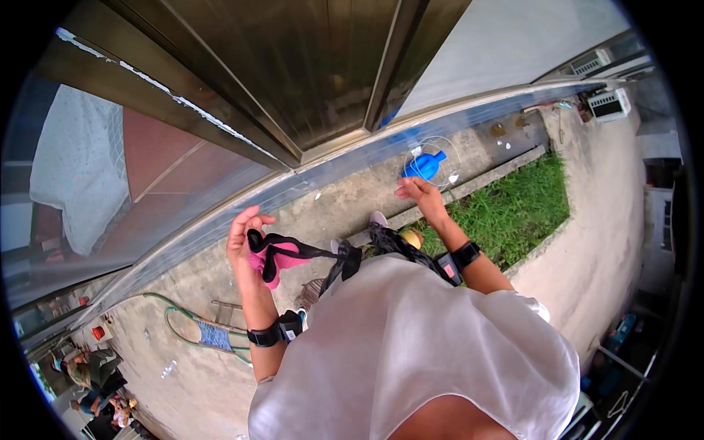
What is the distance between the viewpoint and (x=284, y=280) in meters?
1.452

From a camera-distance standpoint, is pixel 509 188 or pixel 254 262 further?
pixel 509 188

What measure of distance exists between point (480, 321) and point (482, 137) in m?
1.582

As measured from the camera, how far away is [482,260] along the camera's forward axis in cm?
35.7

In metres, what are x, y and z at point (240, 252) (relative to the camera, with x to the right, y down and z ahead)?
(-0.147, 0.042, 0.291)

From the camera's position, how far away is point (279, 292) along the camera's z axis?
4.715 ft

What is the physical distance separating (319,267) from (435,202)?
3.681 feet

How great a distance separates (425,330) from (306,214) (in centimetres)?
125.0

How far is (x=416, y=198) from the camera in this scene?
43.4 cm

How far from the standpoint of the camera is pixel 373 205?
4.566 feet

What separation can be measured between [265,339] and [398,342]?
0.224 m

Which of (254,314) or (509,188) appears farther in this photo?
(509,188)

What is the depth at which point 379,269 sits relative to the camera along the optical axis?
0.375m

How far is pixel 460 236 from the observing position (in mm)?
387

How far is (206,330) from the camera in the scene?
3.835 feet

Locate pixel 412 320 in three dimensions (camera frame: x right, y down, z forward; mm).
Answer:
(72, 106, 221)

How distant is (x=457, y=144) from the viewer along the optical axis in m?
1.330

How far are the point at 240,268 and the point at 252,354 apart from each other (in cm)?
16.6

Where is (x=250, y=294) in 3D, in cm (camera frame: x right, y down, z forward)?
(-14.0, 10.6, 30.3)

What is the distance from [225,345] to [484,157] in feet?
7.181
